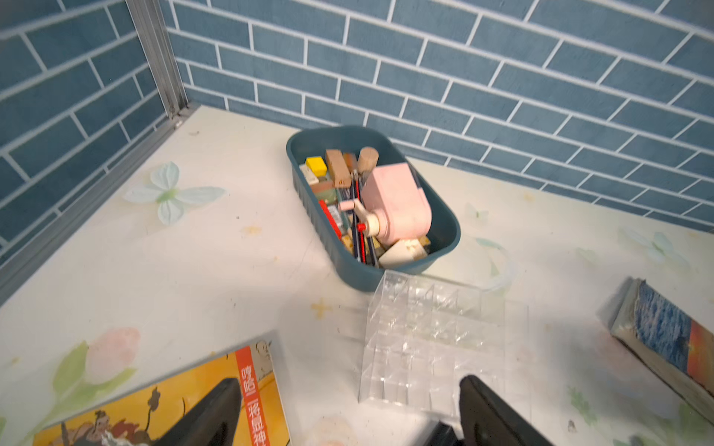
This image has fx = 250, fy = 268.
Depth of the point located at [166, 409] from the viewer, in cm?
19.5
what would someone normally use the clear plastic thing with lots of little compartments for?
sorting and storing small items
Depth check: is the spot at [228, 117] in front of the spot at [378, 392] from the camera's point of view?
no
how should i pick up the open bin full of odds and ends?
grip it by opposite sides and keep it level so nothing spills out.
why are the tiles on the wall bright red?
they're not, they're blue-grey
